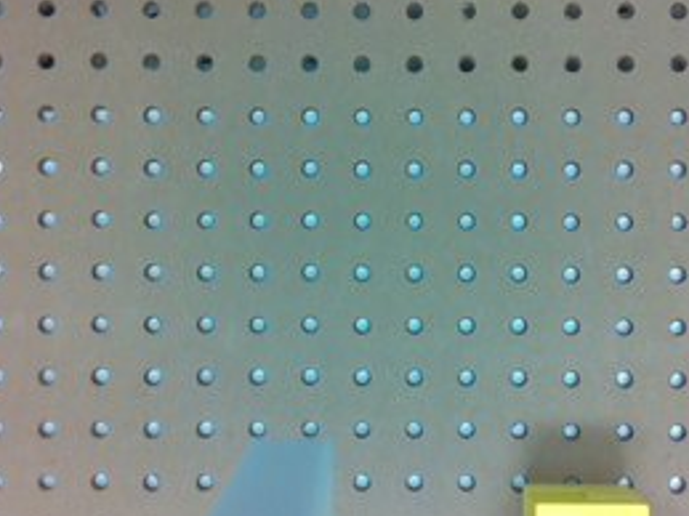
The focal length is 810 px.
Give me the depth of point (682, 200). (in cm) 39.2
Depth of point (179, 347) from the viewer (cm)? 39.9
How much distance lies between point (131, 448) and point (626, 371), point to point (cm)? 24.2
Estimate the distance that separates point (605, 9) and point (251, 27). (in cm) 17.1
